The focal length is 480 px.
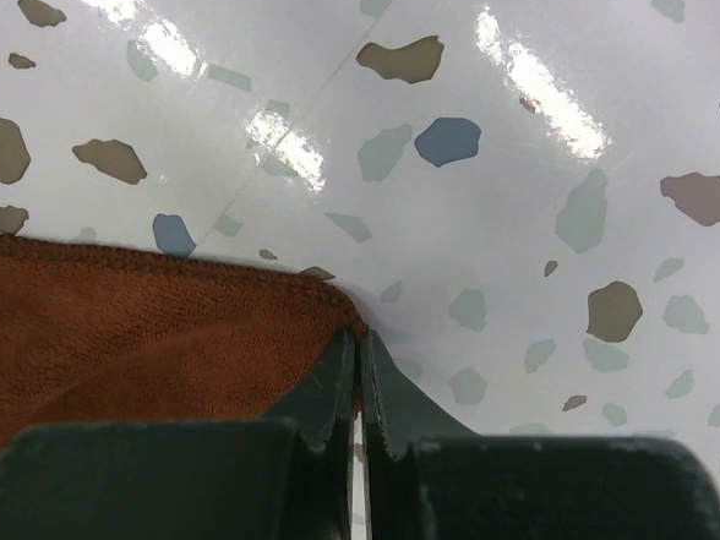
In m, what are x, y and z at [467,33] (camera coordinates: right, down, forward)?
(0.024, -0.052, 0.108)

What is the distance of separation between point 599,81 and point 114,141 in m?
0.121

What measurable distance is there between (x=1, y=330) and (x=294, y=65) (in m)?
0.131

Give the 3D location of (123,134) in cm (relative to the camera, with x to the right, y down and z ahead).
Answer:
(-6.2, -3.5, 12.6)

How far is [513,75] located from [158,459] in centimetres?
10.9

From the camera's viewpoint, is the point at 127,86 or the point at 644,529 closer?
the point at 644,529

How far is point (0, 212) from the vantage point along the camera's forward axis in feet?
0.460

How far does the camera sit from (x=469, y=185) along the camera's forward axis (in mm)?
124

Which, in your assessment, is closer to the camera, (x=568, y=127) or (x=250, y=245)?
(x=568, y=127)

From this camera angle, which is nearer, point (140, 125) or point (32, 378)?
point (140, 125)

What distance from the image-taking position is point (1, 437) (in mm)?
178

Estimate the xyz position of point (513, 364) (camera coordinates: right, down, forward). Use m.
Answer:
(0.049, 0.030, 0.151)

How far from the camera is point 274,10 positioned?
0.357ft

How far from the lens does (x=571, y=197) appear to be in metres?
0.123

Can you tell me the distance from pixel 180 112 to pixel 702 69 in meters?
0.122

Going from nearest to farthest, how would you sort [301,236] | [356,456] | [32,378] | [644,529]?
[644,529]
[356,456]
[301,236]
[32,378]

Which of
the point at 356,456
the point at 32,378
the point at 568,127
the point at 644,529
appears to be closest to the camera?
the point at 644,529

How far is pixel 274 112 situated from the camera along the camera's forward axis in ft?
0.392

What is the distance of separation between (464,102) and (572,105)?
0.025m

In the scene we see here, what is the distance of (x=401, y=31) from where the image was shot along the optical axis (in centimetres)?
10.9

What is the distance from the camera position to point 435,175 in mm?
124

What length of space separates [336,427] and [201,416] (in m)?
0.110

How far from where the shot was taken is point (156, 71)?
0.117 meters
